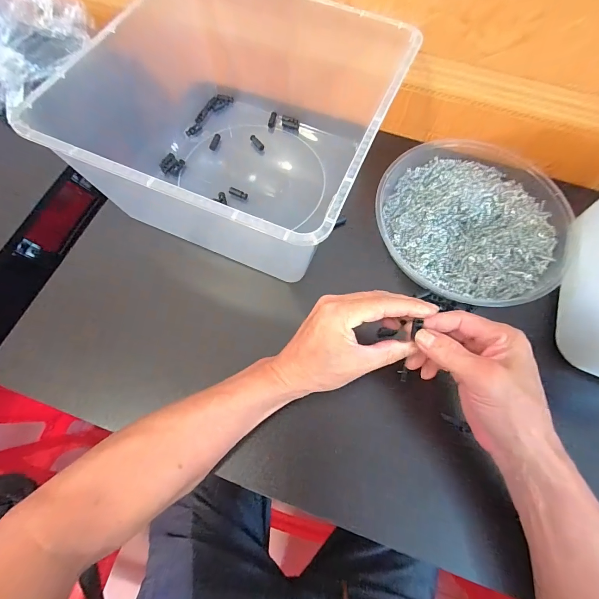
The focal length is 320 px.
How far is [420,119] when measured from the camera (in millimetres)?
453

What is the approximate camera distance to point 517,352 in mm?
248

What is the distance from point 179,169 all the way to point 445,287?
378mm

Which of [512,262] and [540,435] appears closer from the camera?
[540,435]

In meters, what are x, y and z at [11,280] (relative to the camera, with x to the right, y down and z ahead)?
(-0.388, -0.026, 0.429)

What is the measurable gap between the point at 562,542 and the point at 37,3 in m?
0.833

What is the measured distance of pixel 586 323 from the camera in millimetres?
321

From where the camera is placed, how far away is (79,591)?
1.624ft

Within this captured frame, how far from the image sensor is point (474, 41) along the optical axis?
1.153 feet

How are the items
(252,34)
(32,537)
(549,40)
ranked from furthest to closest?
1. (252,34)
2. (549,40)
3. (32,537)

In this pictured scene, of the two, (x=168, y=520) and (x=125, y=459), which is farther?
(x=168, y=520)

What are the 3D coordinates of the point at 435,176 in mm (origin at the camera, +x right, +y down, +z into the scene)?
(182, -165, 426)

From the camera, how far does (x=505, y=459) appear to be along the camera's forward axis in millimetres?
254

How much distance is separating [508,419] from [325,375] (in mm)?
142

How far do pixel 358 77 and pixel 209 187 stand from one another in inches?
9.62

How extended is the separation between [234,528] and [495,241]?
19.79 inches

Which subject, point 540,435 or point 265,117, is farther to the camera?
point 265,117

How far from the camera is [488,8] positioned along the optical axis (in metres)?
0.325

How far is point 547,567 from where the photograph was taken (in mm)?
247

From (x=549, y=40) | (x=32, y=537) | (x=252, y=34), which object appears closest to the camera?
(x=32, y=537)

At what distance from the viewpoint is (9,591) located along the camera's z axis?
0.677 feet

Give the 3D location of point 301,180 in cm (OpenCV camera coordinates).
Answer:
(0.3, -16.6, 44.6)

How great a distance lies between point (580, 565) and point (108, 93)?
690mm
